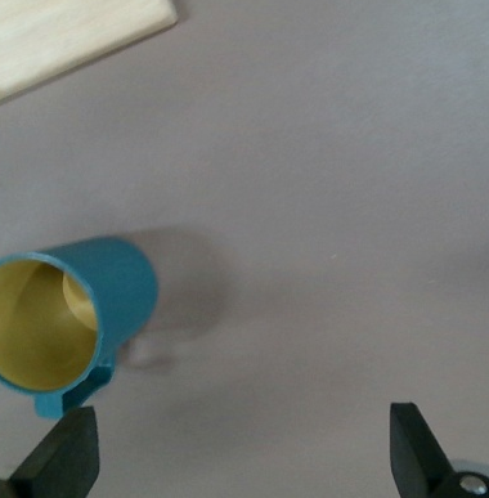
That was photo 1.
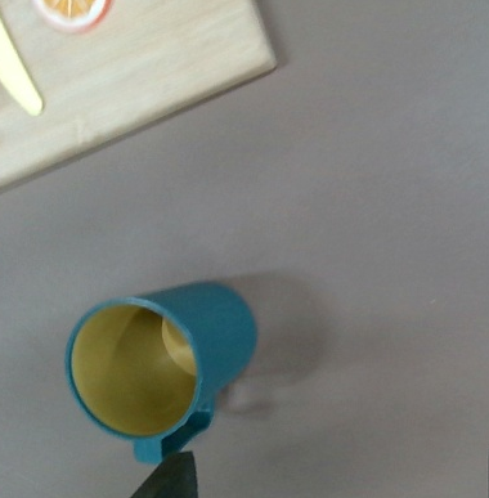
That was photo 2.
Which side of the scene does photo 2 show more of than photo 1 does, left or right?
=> Left.
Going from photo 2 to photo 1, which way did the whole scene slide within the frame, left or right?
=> Left.
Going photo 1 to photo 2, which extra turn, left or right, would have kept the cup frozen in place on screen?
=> Right.
